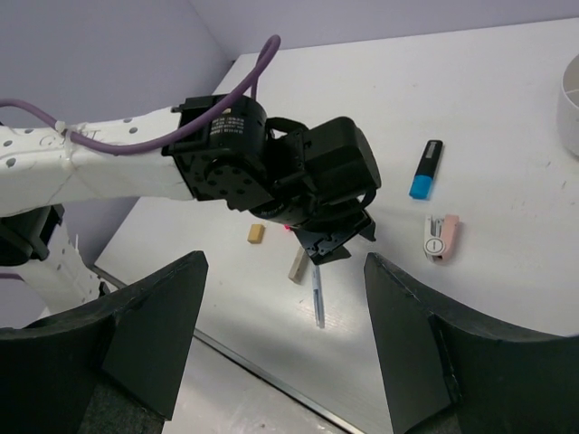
### Say whether the arm needs to shift left or right to align with the round white divided bowl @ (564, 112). Format: JSON
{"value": "right"}

### Along the direction of approach, how far does the round white divided bowl lie ahead of the tips (cm)? Format: JSON
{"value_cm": 28.0}

